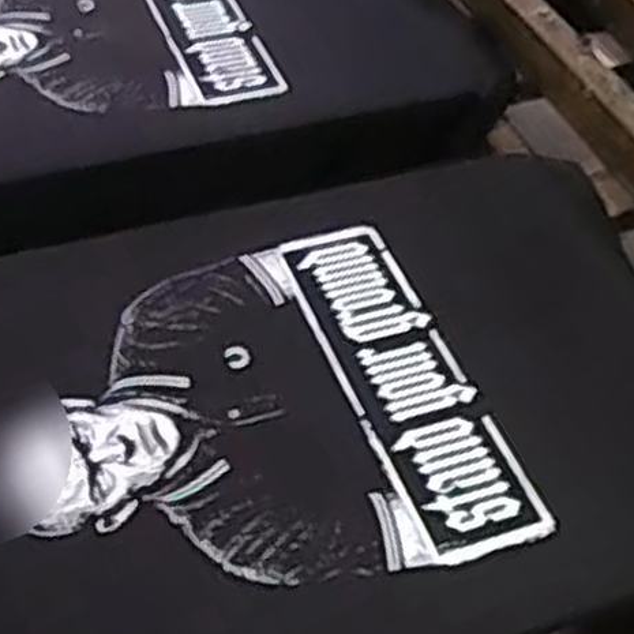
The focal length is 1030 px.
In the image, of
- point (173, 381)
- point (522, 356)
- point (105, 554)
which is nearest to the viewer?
point (105, 554)

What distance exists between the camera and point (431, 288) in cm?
95.6

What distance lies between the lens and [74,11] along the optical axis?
1.049m

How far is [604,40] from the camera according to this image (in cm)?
118.9

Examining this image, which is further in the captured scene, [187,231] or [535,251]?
[535,251]

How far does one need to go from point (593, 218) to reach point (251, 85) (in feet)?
1.150

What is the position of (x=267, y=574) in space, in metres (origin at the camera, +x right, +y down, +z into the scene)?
(-0.033, 0.164, 0.695)

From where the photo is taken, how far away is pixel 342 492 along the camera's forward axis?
73.4 cm

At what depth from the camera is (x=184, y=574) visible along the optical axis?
0.686 meters

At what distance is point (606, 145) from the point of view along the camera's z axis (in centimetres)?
100.5

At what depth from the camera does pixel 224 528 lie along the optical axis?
710mm

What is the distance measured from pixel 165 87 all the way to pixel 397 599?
1.740ft

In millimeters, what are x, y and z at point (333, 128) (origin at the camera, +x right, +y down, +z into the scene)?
(17, -184, 1002)

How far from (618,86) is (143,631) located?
678mm

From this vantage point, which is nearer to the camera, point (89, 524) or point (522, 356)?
point (89, 524)

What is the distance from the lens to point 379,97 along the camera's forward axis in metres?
1.017

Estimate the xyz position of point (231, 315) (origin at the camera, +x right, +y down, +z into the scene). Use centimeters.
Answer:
(-6.8, -0.1, 81.6)

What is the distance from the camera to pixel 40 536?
683 mm

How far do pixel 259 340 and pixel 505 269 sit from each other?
11.24 inches

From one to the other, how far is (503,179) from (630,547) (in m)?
0.376

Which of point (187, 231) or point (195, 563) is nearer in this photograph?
point (195, 563)

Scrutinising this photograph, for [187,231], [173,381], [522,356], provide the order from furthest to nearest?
[522,356] > [187,231] > [173,381]

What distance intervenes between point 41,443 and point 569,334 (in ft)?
1.602
